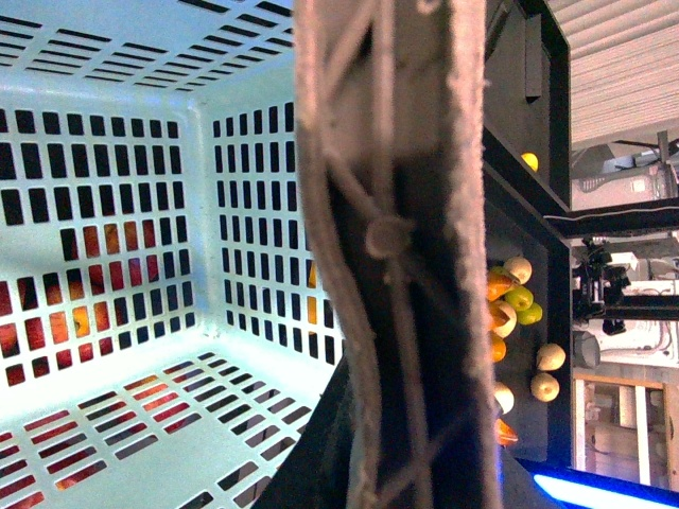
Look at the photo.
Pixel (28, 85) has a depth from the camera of 247 millimetres.
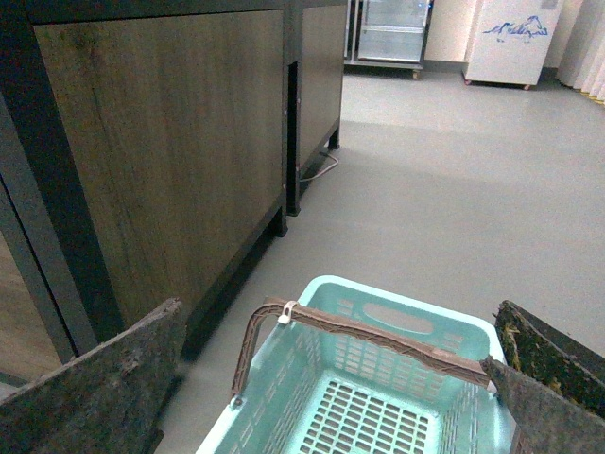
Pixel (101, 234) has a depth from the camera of 368 millimetres.
